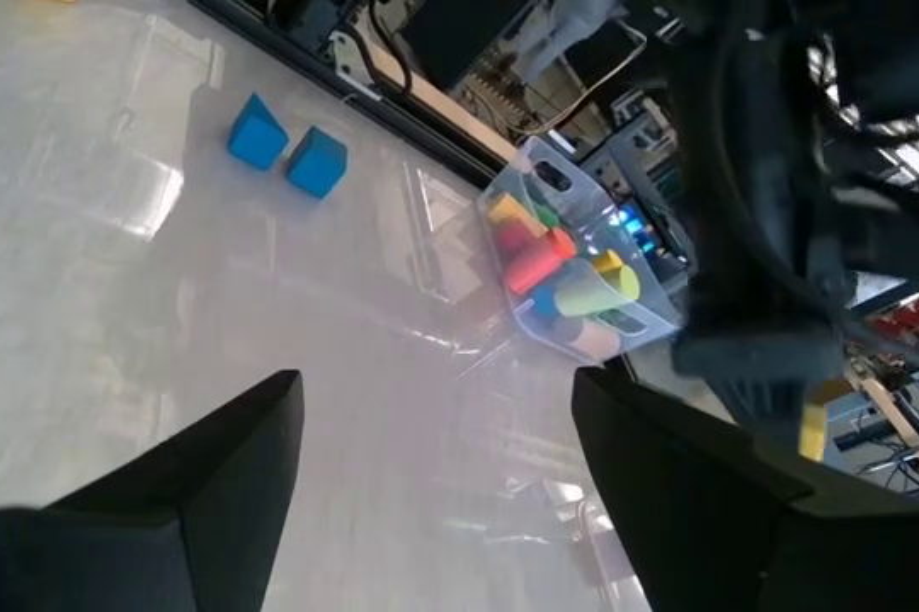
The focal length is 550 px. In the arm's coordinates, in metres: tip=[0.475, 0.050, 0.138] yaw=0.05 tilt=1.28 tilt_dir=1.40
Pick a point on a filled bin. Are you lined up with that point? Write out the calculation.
Filled bin: at (576, 266)
Where the gripper would land, going straight down: (167, 607)
Gap right in the picture ≈ 0.219 m
Gap up in the picture ≈ 0.279 m
Picture right, in the arm's axes = (cos(yaw), sin(yaw)) = (cos(0.05), sin(0.05)) = (0.999, 0.050)
Picture up, in the arm's axes = (-sin(yaw), cos(yaw)) = (-0.050, 0.999)
Move = gap right * picture right + gap up * picture up = 0.219 * (0.999, 0.050) + 0.279 * (-0.050, 0.999) = (0.205, 0.290) m
Target = tip + move = (0.475, 0.050) + (0.205, 0.290) = (0.680, 0.340) m
Length of the move = sqrt(0.205^2 + 0.290^2) = 0.355 m
Lined up (within 0.02 m)? 0.355 >= 0.02, so no
